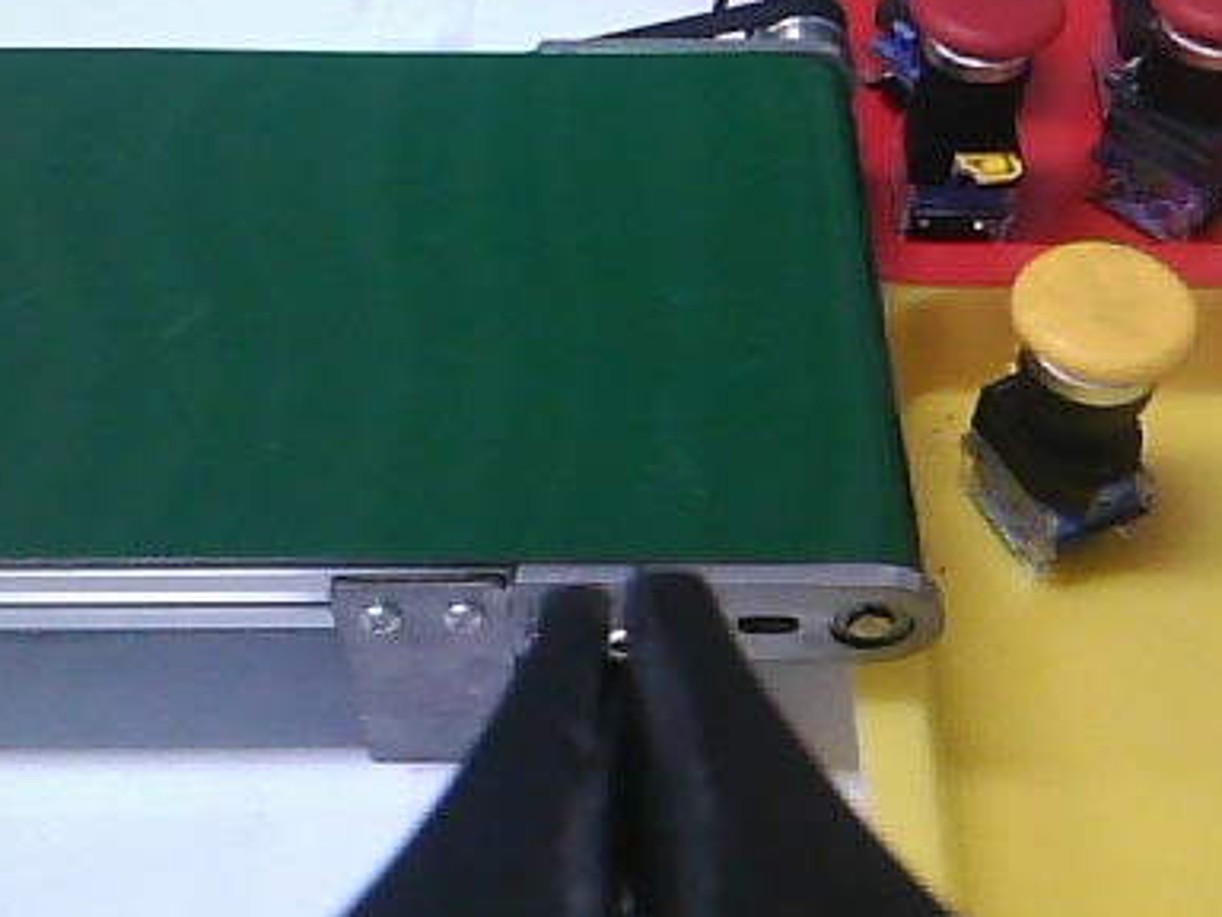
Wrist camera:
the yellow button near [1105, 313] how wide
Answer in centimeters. 3.6 centimetres
